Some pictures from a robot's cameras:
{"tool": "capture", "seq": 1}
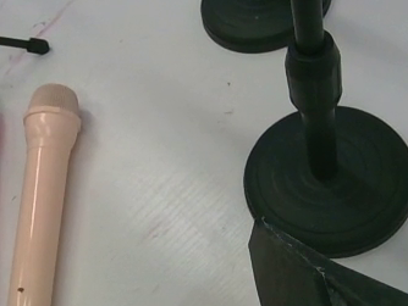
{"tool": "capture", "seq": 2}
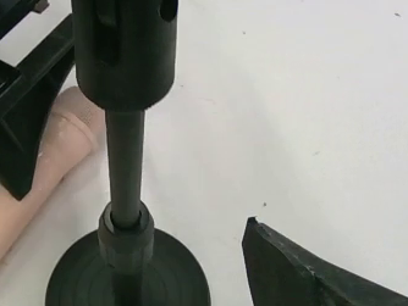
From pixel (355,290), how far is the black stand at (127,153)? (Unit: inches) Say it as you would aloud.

Three inches.

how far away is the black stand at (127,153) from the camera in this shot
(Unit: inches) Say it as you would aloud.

Six inches.

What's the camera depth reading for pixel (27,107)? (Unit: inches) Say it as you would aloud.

Eleven inches.

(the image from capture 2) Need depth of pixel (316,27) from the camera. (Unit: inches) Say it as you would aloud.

Nineteen inches.

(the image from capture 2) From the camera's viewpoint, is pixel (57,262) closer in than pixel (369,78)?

Yes.

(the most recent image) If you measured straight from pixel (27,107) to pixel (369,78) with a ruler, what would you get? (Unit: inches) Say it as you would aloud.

Twelve inches.

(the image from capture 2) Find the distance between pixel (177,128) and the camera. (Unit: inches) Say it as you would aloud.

Sixteen inches.

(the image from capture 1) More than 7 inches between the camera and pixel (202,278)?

Yes.

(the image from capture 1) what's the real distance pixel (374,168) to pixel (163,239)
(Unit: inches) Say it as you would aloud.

Six inches.

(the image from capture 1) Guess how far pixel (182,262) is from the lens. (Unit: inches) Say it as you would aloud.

Fourteen inches.

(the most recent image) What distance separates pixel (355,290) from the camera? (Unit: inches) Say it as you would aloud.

Four inches.

